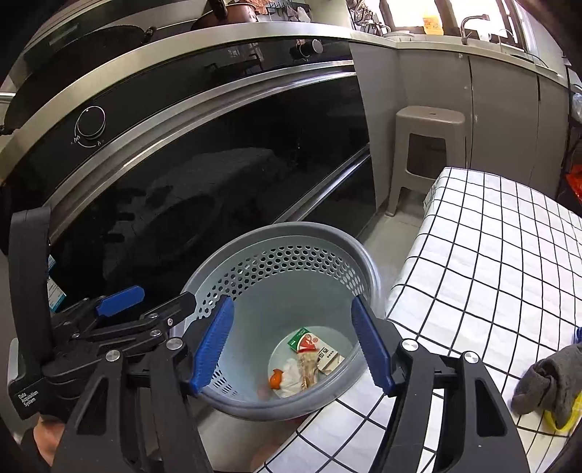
Query: Work out how far point <276, 163> is from the camera's viewpoint. Report lengths in centimeters. Answer in JSON.
Result: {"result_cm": 42.8}
Query: Tell me the distance from the camera to point <413, 274>. Report lengths in centimeters. Answer in JSON.
Result: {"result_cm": 23.4}
Query: Next, the distance between point <413, 274> and point <228, 223>. Report lengths in centimeters. Answer in JSON.
Result: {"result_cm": 31.6}
Query: in the picture how much farther away point <328, 362> is than point <168, 195>
Report lengths in centimeters. Answer in JSON.
Result: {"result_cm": 8.4}
Query: Okay, point <279, 372> versus point <323, 262>: which one's closer to the camera? Answer in JSON.
Result: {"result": "point <323, 262>"}
Query: Looking at this photo, what's the depth of point <228, 223> in centimeters? Answer in JSON.
Result: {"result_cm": 40.0}
